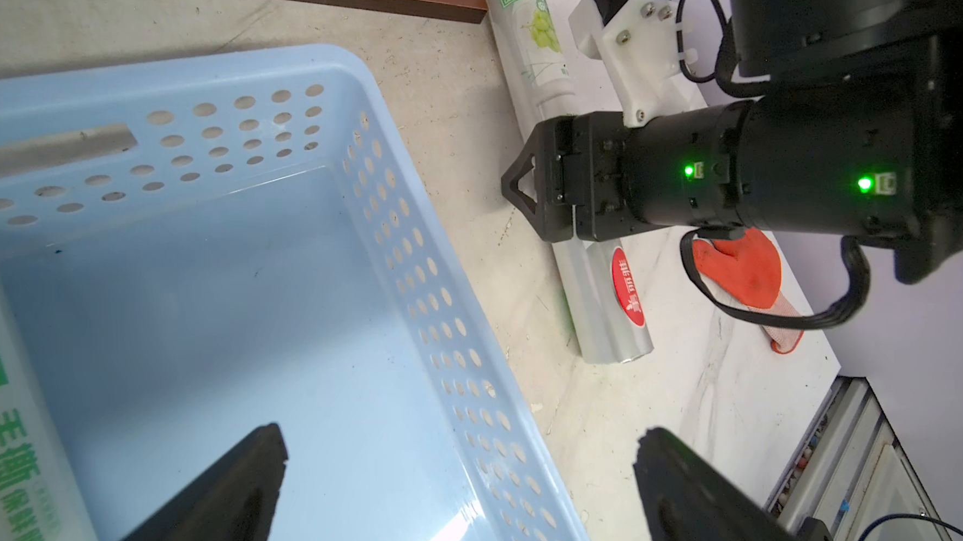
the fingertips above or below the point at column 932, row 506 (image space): above
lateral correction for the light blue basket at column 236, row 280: left
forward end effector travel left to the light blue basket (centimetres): 10.4
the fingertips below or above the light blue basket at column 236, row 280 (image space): below
